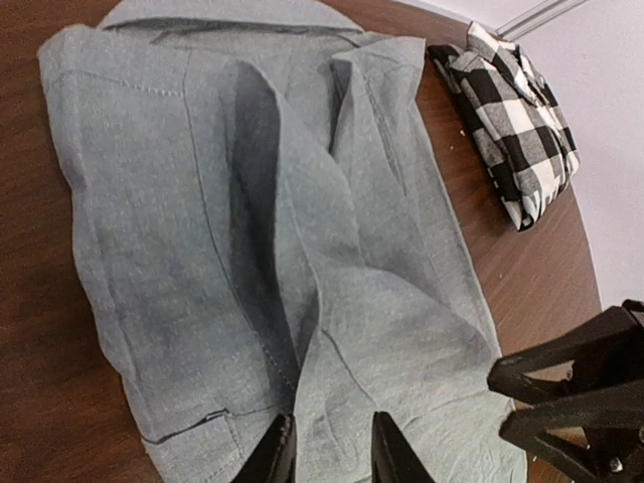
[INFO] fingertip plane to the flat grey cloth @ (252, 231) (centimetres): 6.5
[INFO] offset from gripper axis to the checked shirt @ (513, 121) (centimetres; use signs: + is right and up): [17.6, 8.7]
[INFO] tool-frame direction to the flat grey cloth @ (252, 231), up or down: up
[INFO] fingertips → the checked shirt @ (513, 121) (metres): 0.317
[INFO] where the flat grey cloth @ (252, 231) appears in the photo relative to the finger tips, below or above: above
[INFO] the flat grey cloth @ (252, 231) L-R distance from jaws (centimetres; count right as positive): -3.4
